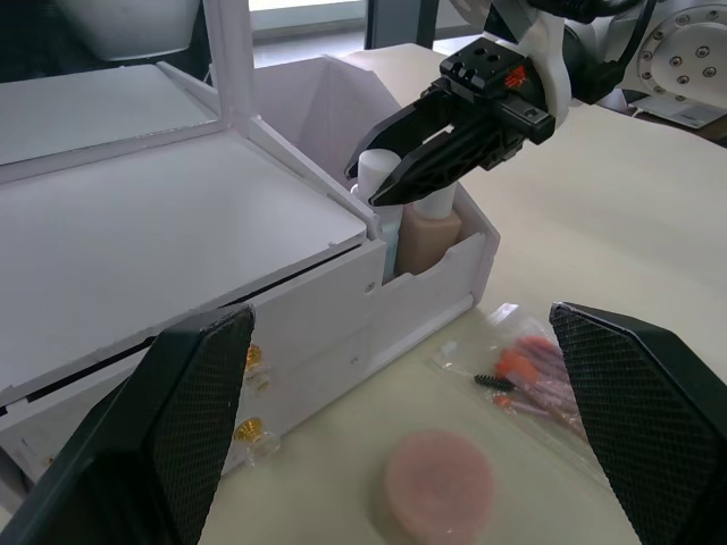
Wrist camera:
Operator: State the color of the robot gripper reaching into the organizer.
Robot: The gripper is black.
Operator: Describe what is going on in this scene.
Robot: A black robot gripper on another arm is reaching toward a white-capped bottle in the side compartment of a white cosmetics organizer. The organizer has drawers with small clear and gold knobs and sits on a pale table. A round pink item and a clear plastic bag of small items lie on the table, and two dark gripper fingers frame the view.
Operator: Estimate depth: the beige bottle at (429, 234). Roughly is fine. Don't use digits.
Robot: twenty-eight centimetres
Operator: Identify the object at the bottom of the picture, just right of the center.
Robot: It is a round, flat pink item that looks like a cosmetic puff or a lid.
